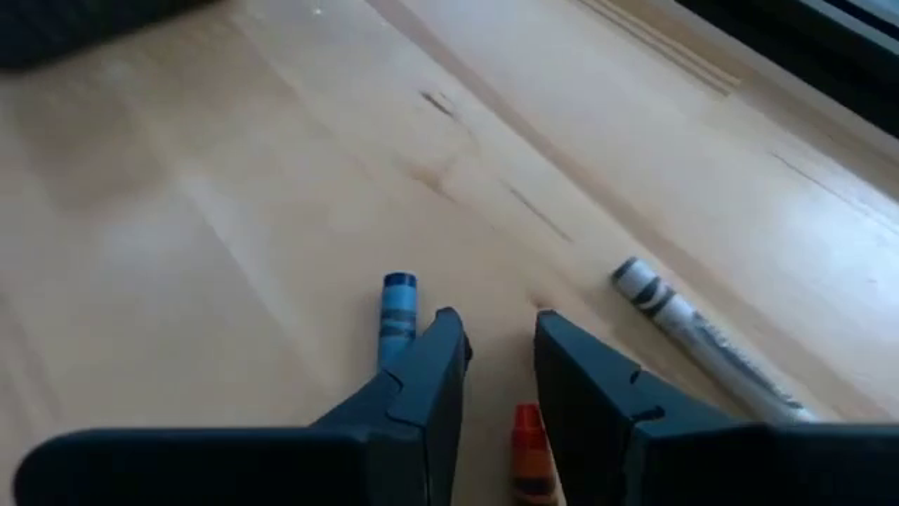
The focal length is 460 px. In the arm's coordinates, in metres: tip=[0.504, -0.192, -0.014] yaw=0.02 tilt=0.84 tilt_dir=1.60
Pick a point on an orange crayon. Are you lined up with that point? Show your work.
Orange crayon: at (527, 449)
Going straight down, the gripper lands at: (501, 331)
Error right in the picture ≈ 0.003 m
Error up in the picture ≈ -0.027 m
Picture right, in the arm's axes = (cos(yaw), sin(yaw)) = (cos(0.02), sin(0.02)) = (1.000, 0.020)
Picture up, in the arm's axes = (-sin(yaw), cos(yaw)) = (-0.020, 1.000)
Move = error right × picture right + error up × picture up = 0.003 × (1.000, 0.020) + (-0.027) × (-0.020, 1.000) = (0.004, -0.027) m
Target = tip + move = (0.504, -0.192) + (0.004, -0.027) = (0.508, -0.219) m
Length of the move = √(0.004² + (-0.027)²) = 0.027 m
Lined up (within 0.02 m)? 0.027 ≥ 0.02, so no
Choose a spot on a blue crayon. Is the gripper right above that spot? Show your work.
Blue crayon: at (398, 312)
Going straight down, the gripper lands at: (501, 331)
Error right in the picture ≈ -0.022 m
Error up in the picture ≈ -0.003 m
Picture right, in the arm's axes = (cos(yaw), sin(yaw)) = (cos(0.02), sin(0.02)) = (1.000, 0.020)
Picture up, in the arm's axes = (-sin(yaw), cos(yaw)) = (-0.020, 1.000)
Move = error right × picture right + error up × picture up = -0.022 × (1.000, 0.020) + (-0.003) × (-0.020, 1.000) = (-0.022, -0.003) m
Target = tip + move = (0.504, -0.192) + (-0.022, -0.003) = (0.482, -0.195) m
Length of the move = √((-0.022)² + (-0.003)²) = 0.022 m
Lined up (within 0.02 m)? 0.022 ≥ 0.02, so no
